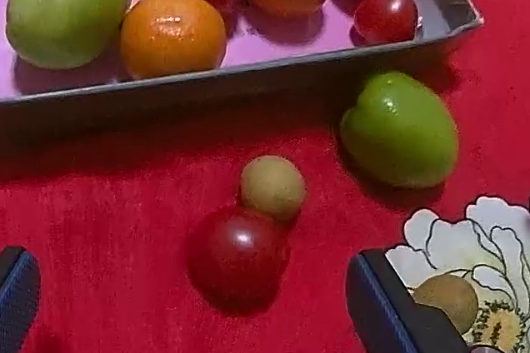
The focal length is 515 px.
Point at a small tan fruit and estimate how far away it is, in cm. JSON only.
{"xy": [273, 187], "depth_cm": 17.7}
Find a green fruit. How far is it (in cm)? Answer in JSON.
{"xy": [66, 7], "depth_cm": 16.1}
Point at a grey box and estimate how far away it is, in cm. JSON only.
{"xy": [209, 95], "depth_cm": 18.0}
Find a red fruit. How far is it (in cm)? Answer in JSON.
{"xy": [238, 259], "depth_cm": 16.1}
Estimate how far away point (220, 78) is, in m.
0.169
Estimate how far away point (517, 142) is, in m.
0.218
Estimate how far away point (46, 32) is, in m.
0.160
